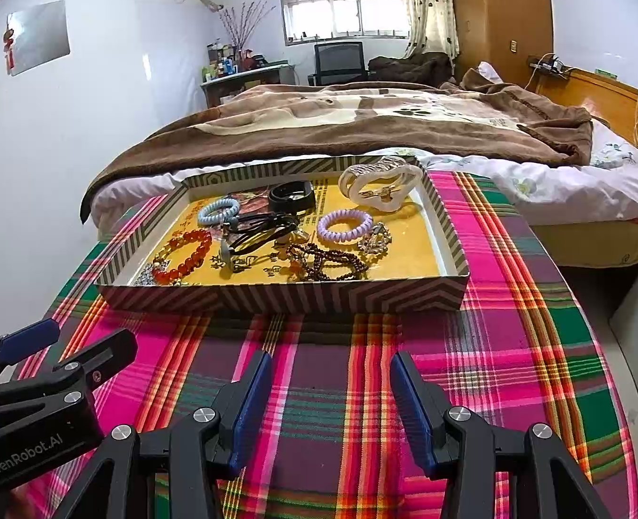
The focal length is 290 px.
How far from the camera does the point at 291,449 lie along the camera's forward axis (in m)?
0.135

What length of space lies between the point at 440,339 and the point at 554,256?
2.125ft

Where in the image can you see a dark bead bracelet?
(327, 261)

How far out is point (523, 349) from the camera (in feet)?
0.523

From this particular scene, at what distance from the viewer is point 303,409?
154 mm

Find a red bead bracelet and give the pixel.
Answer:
(185,256)

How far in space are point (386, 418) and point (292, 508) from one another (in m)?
0.073

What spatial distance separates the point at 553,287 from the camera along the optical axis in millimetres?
195

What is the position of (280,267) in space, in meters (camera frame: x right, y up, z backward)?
(-0.033, -0.006, -0.252)

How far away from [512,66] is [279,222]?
2.118 meters

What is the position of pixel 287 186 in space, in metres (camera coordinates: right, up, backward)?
(-0.039, 0.091, -0.358)

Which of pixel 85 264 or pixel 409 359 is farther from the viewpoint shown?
pixel 85 264

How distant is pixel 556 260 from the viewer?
0.570 metres

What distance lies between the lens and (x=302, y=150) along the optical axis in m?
0.638

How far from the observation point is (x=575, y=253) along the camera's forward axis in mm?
546

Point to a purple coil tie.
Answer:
[344, 225]

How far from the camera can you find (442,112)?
37.96 inches

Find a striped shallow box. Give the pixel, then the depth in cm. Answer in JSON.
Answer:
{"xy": [284, 299], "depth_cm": 19.9}

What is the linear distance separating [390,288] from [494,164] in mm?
545

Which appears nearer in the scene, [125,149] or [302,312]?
[302,312]

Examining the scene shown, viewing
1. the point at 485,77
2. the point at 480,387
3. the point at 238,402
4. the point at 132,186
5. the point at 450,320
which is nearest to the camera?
the point at 238,402
